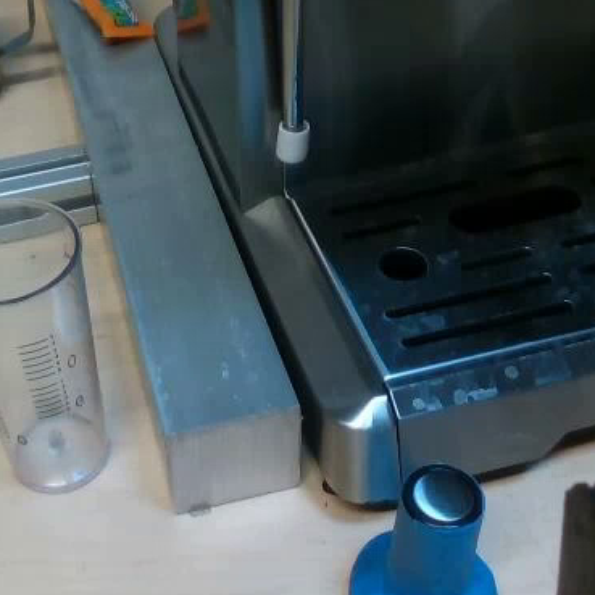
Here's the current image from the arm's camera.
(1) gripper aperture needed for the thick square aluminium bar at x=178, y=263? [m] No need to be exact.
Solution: Best guess: 0.05m.
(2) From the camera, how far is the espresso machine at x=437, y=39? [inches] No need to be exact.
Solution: About 15in.
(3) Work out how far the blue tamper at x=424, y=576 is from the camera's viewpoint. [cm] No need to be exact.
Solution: Estimated at 31cm.
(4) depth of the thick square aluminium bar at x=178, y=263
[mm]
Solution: 407mm or so.
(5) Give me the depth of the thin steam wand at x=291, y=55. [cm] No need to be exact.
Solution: About 37cm from the camera.
